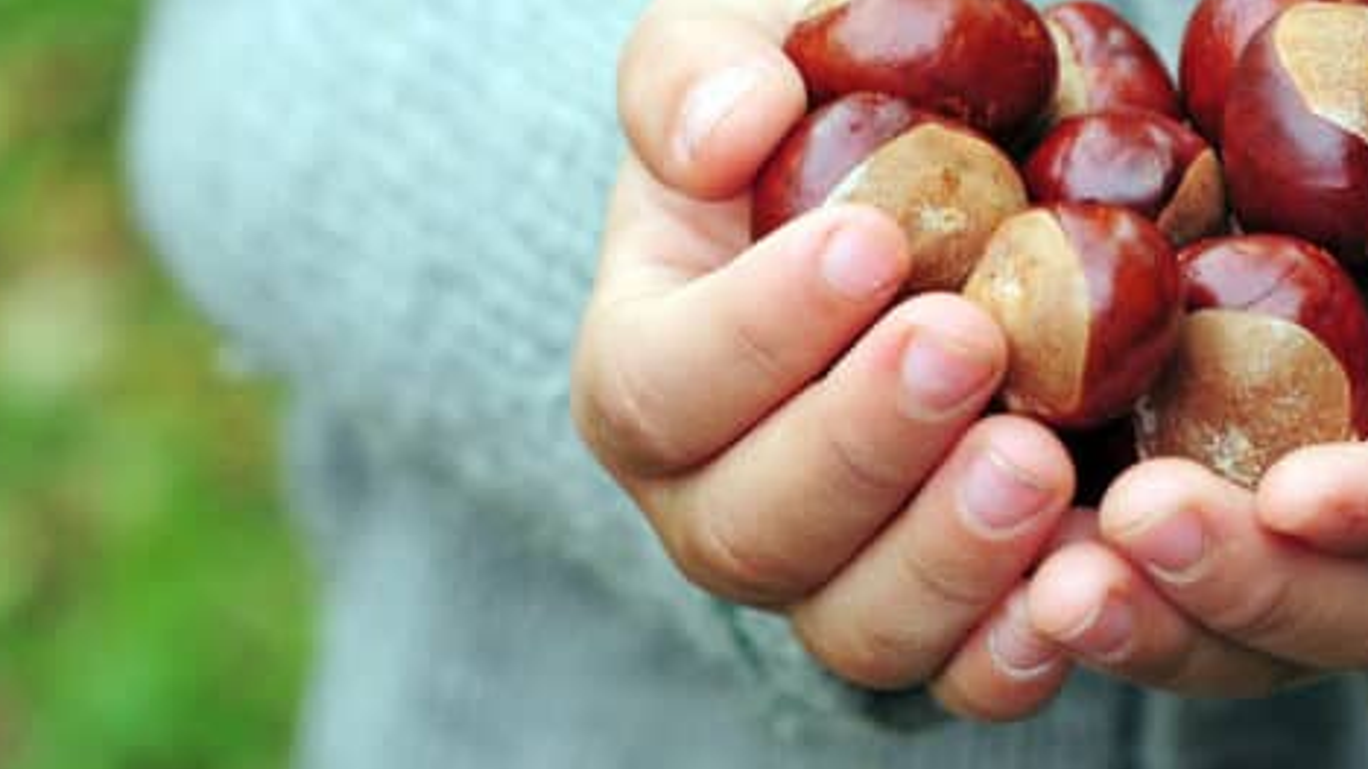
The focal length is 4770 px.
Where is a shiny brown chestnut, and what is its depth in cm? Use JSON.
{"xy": [895, 179], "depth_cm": 56.2}
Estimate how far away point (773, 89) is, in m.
0.570
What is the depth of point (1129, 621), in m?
0.554
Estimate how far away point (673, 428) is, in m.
0.567
